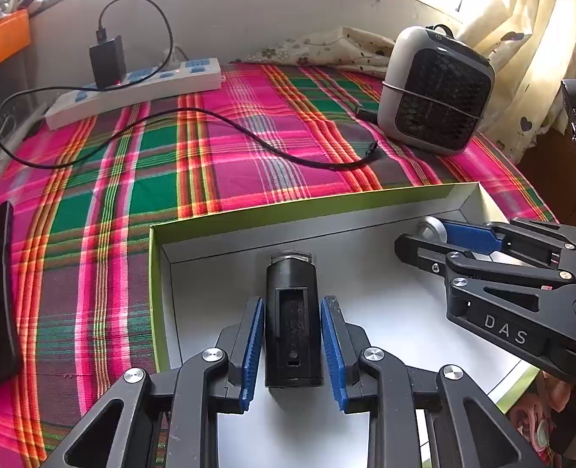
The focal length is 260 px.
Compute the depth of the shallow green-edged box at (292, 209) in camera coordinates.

about 13.9cm

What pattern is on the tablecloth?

Multicolored plaid

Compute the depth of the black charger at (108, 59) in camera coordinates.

about 21.6cm

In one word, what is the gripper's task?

Grasping

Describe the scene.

A black gripper with blue-lined fingers reaches over a shallow white box with a green rim, around an upright black object. Another black robotic arm or gripper reaches in from the right. The box sits on a colorful cloth, with a power strip, cables and a small grey and black device behind it.

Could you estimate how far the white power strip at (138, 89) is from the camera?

about 25.1cm

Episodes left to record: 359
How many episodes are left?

There are 359 episodes left to record.

